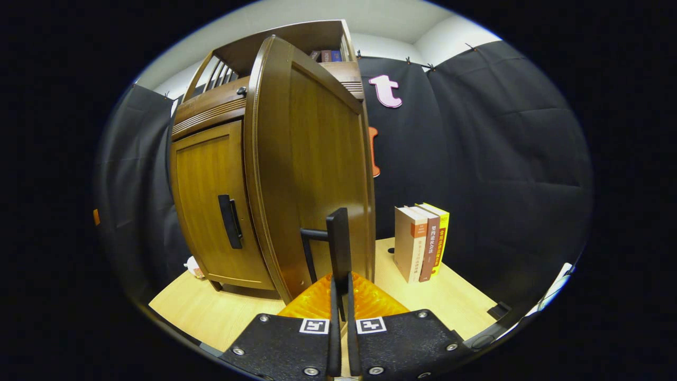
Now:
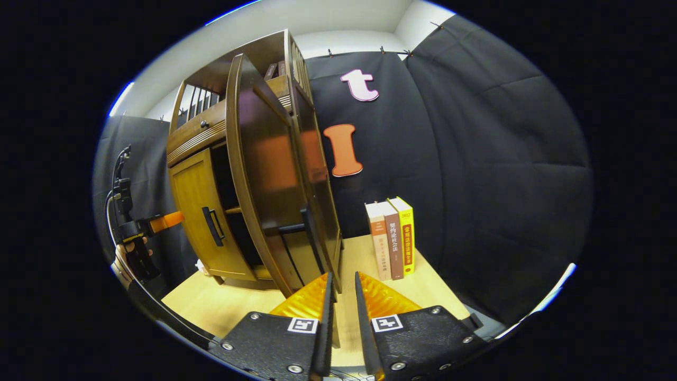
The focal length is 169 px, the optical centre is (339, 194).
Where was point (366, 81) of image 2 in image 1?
[392, 88]
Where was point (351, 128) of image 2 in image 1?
[374, 131]
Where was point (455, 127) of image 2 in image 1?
[468, 143]
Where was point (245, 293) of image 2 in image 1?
[253, 303]
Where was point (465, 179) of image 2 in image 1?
[473, 191]
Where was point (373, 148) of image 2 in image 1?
[392, 154]
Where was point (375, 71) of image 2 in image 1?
[400, 79]
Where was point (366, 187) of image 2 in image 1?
[381, 192]
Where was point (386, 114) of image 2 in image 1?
[407, 123]
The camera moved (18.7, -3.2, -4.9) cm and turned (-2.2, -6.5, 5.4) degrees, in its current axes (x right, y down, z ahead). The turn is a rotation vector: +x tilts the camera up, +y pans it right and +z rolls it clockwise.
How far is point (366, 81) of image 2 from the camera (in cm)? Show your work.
Same point in image 1: (392, 88)
Lens distortion: too large to triangulate
Estimated depth ≈ 84.1 cm
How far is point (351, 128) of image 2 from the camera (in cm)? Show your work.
Same point in image 1: (374, 131)
Lens distortion: too large to triangulate
Estimated depth ≈ 89.1 cm
